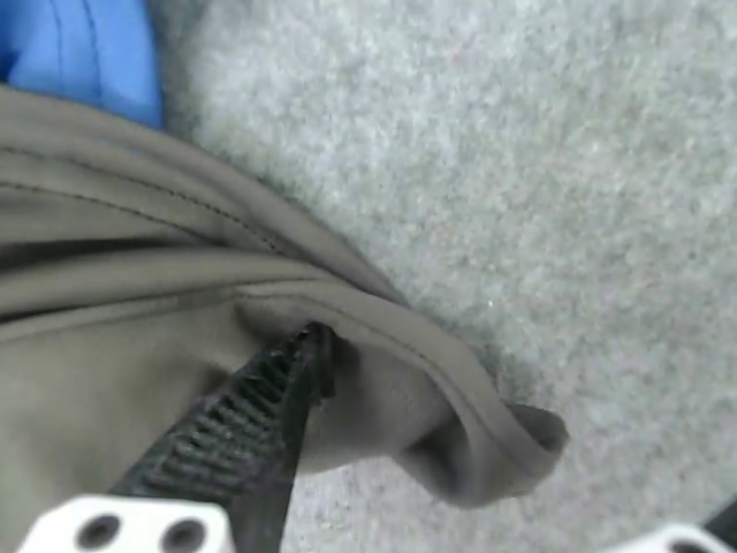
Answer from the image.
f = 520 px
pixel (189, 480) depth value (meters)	0.081
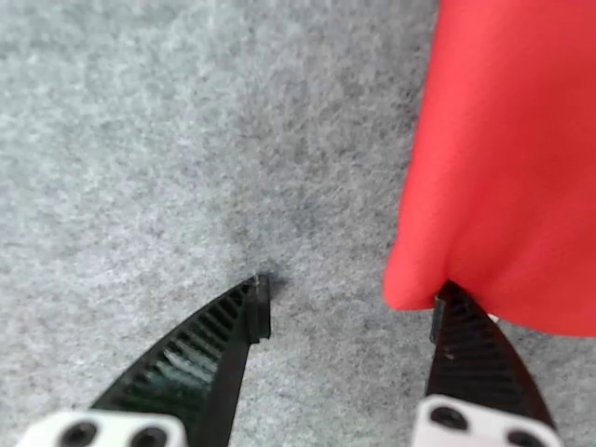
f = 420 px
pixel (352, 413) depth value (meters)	0.142
